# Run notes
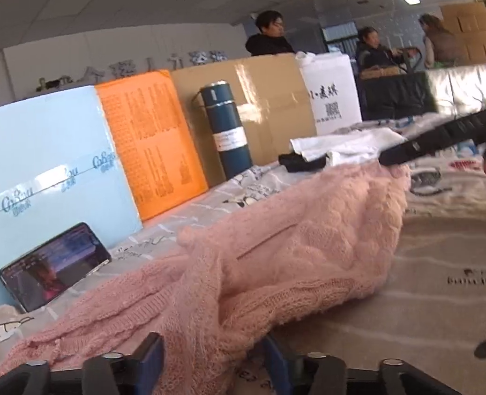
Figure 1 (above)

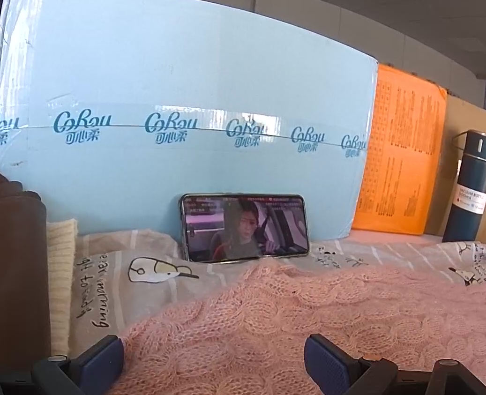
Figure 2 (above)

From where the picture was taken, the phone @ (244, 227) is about 39 centimetres away.
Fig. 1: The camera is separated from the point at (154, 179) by 70 centimetres.
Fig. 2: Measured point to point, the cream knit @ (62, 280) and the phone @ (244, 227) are 22 centimetres apart.
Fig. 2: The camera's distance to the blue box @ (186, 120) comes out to 35 centimetres.
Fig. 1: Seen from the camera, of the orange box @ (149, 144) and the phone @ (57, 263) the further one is the orange box.
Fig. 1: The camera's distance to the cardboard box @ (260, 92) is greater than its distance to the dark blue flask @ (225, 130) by 15 centimetres.
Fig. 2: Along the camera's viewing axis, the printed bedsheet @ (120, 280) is 27 centimetres out.
